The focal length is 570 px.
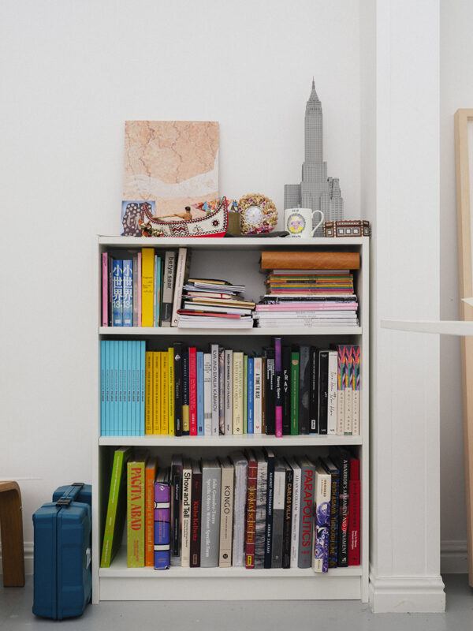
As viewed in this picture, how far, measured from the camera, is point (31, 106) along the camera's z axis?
7.24 ft

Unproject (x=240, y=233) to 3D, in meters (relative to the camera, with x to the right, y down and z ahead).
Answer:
(0.02, -0.30, 2.06)

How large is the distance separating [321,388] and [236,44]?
4.50ft

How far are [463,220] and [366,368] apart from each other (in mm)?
708

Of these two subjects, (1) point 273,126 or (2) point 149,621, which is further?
(1) point 273,126

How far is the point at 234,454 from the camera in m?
2.15

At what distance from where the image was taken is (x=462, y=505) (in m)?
2.24

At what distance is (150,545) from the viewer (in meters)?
1.96

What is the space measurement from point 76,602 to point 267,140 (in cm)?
178

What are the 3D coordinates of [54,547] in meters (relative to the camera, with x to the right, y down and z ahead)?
(-0.58, 0.74, 1.81)

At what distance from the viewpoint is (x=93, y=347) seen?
196 cm

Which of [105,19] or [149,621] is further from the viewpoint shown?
[105,19]

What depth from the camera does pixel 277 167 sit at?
2.22 meters

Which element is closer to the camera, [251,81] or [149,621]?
[149,621]

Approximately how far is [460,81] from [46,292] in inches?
71.7

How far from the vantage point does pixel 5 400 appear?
222 cm

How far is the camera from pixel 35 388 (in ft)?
7.29

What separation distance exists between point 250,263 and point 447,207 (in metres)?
0.81

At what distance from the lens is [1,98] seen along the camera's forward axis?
221cm

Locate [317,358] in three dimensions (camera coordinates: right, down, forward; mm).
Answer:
(283, 151, 1989)

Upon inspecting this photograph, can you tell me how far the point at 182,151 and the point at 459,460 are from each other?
1625mm
